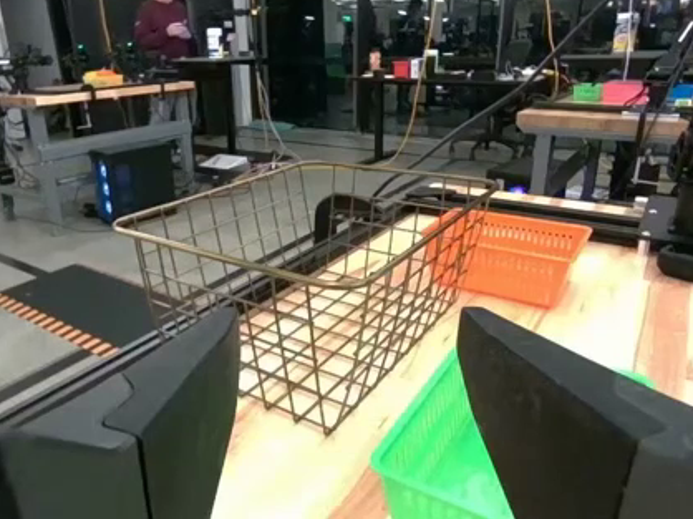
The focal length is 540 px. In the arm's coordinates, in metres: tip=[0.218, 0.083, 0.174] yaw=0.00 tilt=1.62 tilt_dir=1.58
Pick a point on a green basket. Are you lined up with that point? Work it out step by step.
Green basket: pixel (431, 465)
Spot straight below the gripper: below the image
Offset right in the image ~ 0.062 m
Offset up in the image ~ 0.161 m
Image right, in the arm's axes = (cos(yaw), sin(yaw)) = (cos(0.00), sin(0.00)) = (1.000, 0.000)
Image up, in the arm's axes = (-sin(yaw), cos(yaw)) = (0.000, 1.000)
Move = offset right * image right + offset up * image up = 0.062 * (1.000, 0.000) + 0.161 * (0.000, 1.000) = (0.062, 0.161) m
Goal = tip + move = (0.218, 0.083) + (0.062, 0.161) = (0.280, 0.244) m
Length of the move = sqrt(0.062**2 + 0.161**2) = 0.173 m
Lined up (within 0.02 m)? 0.173 >= 0.02, so no
